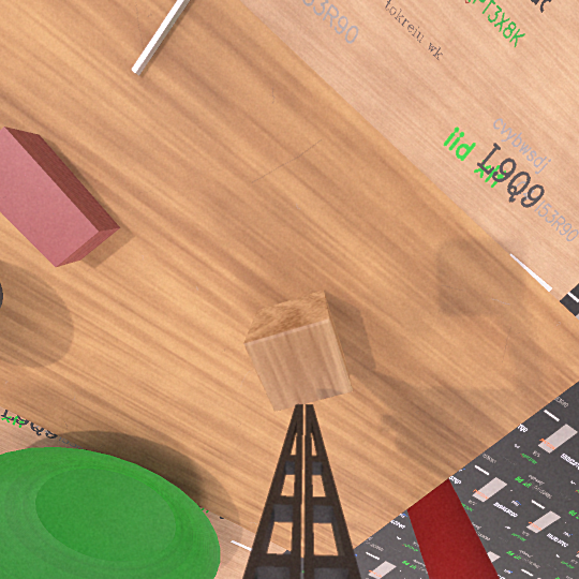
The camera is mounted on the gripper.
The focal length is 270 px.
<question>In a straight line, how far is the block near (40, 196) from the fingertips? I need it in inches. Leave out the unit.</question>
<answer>6.8</answer>
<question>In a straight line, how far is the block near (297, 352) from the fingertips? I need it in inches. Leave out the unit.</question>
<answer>1.0</answer>
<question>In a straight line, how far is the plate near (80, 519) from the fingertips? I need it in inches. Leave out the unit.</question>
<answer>11.0</answer>
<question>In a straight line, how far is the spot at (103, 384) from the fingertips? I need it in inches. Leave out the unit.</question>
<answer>6.6</answer>
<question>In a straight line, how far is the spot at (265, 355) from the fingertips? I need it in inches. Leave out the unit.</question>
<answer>1.3</answer>
